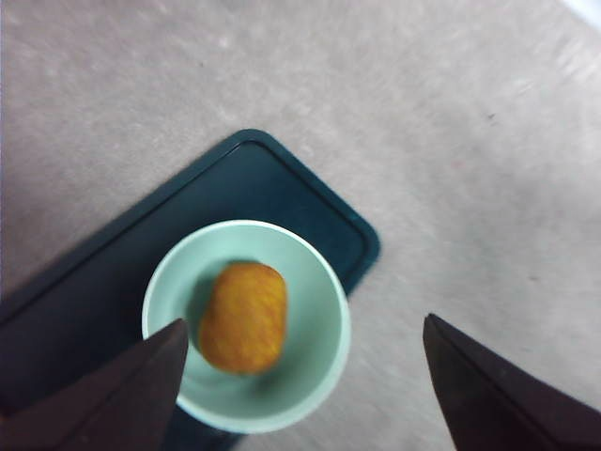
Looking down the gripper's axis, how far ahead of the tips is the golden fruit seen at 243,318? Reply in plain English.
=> In the pointing direction, the distance still to close between the jaws and the golden fruit seen at 243,318 is 4.7 in.
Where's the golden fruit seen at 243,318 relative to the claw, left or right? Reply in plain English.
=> Relative to the gripper, the golden fruit seen at 243,318 is on the left.
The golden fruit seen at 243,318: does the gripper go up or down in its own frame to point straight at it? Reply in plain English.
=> In the gripper's own frame, the vertical direction toward the golden fruit seen at 243,318 is down.
